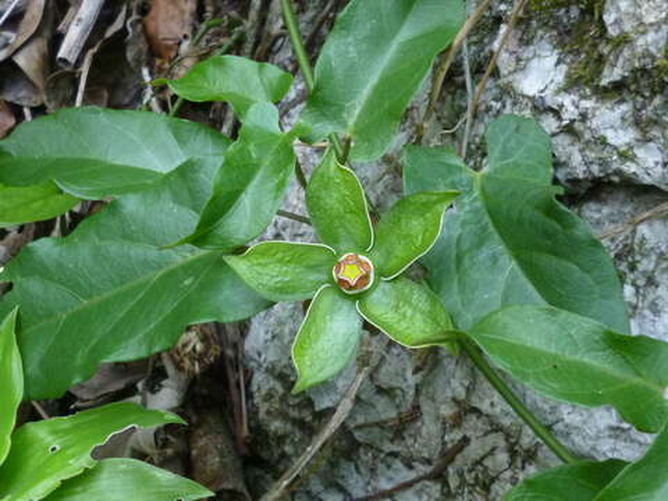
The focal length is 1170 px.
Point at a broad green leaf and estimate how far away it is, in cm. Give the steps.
Location: (512, 233)
Edge pixels: (432, 149), (618, 330)
Size in pixels = sqrt((618 - 432)^2 + (330 - 149)^2) = 260 px
Actual size: about 6.1 cm
Distance from the camera = focal length * actual size / size in pixels = 1170 * 6.1 / 260 = 27.4 cm
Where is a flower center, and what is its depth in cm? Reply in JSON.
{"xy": [354, 273], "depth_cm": 26.0}
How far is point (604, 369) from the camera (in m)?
0.248
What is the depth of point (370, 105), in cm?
28.5
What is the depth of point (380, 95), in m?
0.283
